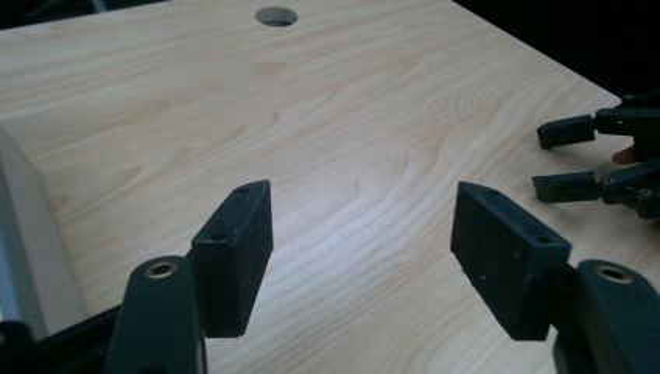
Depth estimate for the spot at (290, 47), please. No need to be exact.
Around 364 mm.
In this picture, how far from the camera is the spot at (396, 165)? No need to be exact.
Maybe 276 mm.
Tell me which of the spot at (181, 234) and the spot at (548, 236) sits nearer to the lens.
The spot at (548, 236), by the look of it.
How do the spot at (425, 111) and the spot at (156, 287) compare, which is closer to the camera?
It looks like the spot at (156, 287) is nearer.
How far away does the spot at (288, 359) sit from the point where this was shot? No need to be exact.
Roughly 183 mm.
